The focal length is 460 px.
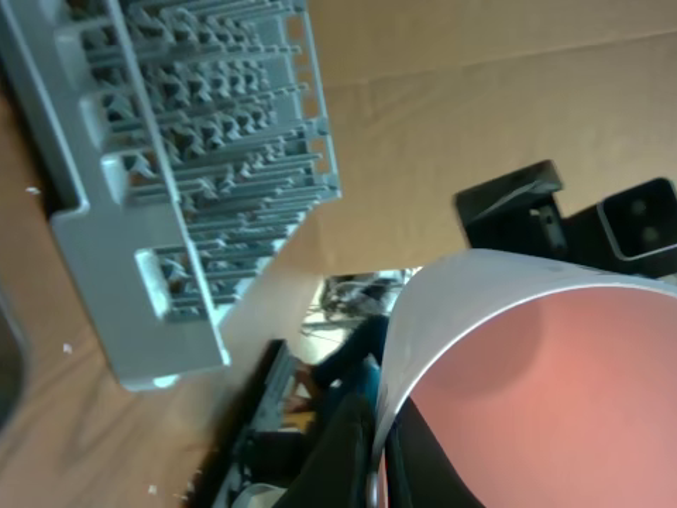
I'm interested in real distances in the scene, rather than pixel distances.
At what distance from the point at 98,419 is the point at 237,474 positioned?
22.1 centimetres

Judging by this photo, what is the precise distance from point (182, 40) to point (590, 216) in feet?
1.497

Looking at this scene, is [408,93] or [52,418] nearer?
[52,418]

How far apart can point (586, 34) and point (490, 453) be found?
86.2 centimetres

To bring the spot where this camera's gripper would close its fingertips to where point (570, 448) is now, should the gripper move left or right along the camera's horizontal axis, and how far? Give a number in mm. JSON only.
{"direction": "right", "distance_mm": 55}

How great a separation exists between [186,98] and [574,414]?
0.499 meters

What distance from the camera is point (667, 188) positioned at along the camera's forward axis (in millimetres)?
254

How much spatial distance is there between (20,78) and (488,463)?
36.1cm

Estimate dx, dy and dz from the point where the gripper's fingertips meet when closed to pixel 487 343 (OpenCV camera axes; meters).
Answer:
(0.038, -0.007, 0.039)

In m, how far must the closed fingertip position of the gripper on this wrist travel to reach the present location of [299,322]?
0.766

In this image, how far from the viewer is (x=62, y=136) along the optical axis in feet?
1.053

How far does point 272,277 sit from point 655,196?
579mm

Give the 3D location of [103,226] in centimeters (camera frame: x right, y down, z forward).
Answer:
(-16.9, -2.0, 34.3)

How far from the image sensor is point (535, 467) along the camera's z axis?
0.118 metres

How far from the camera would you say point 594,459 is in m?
0.110

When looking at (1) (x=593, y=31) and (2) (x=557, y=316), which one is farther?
(1) (x=593, y=31)

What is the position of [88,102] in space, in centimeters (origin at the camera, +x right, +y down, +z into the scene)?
(-16.5, -10.1, 31.4)

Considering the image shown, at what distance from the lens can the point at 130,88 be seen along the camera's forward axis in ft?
0.992

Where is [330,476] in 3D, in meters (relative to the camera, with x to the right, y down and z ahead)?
(-0.001, 0.031, 0.064)

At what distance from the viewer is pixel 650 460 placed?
0.100 meters

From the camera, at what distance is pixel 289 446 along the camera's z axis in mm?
540

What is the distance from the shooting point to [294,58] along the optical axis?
0.798 metres

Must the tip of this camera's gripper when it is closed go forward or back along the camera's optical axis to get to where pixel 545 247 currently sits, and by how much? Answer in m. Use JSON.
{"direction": "forward", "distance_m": 0.171}

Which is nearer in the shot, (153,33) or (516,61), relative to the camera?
(153,33)

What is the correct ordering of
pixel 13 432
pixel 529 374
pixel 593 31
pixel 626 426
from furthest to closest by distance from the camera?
pixel 593 31, pixel 13 432, pixel 529 374, pixel 626 426

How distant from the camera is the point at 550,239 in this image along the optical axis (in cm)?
26.3

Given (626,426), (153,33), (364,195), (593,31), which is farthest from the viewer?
(364,195)
